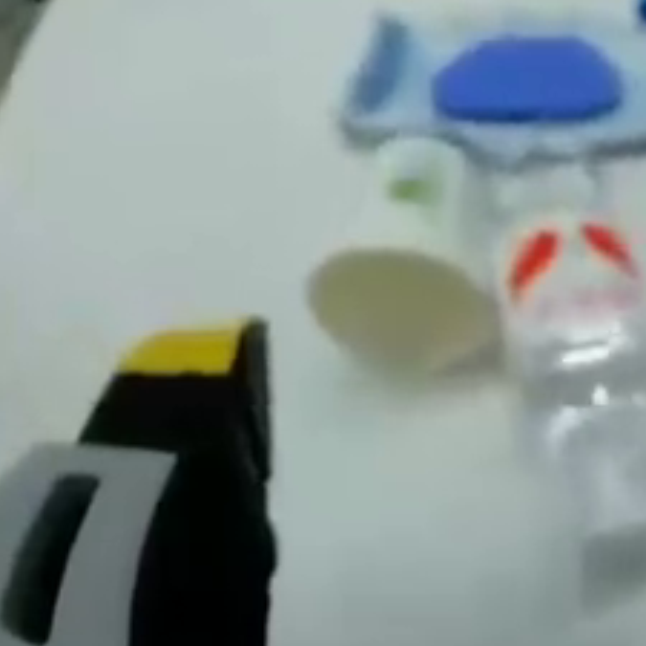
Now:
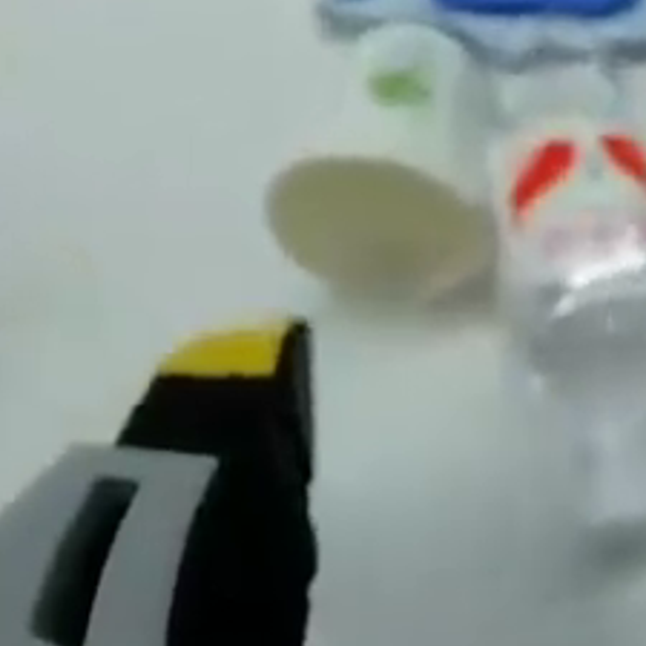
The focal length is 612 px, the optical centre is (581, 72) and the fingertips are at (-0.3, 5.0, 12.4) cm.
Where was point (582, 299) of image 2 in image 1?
[574, 357]
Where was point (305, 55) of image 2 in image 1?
[325, 164]
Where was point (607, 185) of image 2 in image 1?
[590, 264]
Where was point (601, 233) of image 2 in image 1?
[588, 302]
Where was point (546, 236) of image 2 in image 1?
[542, 306]
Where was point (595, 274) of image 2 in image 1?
[585, 336]
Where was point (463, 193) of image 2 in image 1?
[473, 277]
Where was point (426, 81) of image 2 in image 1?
[436, 185]
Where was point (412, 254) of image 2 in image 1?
[429, 329]
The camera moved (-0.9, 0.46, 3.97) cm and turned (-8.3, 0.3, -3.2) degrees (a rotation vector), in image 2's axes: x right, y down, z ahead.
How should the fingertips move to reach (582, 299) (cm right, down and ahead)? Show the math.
Match in image 1: (574, 357)
Lens distortion: too large to triangulate
Depth: about 15.4 cm
Right of the camera: about 0.0 cm
Down from the camera: about 6.0 cm
From the fingertips = (right, down, depth) - fingertips = (0.0, 6.0, 15.4) - (-0.3, 5.0, 12.4) = (0.3, 1.0, 3.0) cm
Is that point where the fingertips would close? no
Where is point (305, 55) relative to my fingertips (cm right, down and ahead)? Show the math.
Match in image 1: (325, 164)
Lens distortion: noticeable, but triangulation still works here
With the camera's turn undone = (325, 164) rotated by (8.3, -0.3, 3.2) degrees = (321, 60)
Shift in x = 321 - 305 = 16 px
Pixels from centre = 321 - 581 = -260 px
Depth = (focal length * move right - pixels from centre * move ahead) / shift = (612 * (-0.9) - (-260) * 3.97) / 16 = (-550.8 - (-1032.2)) / 16 = 481.4 / 16 = 30.1 cm
Right of the camera: about -14.6 cm
Down from the camera: about -0.9 cm
From the fingertips = (right, down, depth) - fingertips = (-14.6, -0.9, 30.1) - (-0.3, 5.0, 12.4) = (-14.3, -5.9, 17.7) cm
Is that point where the fingertips would close? no
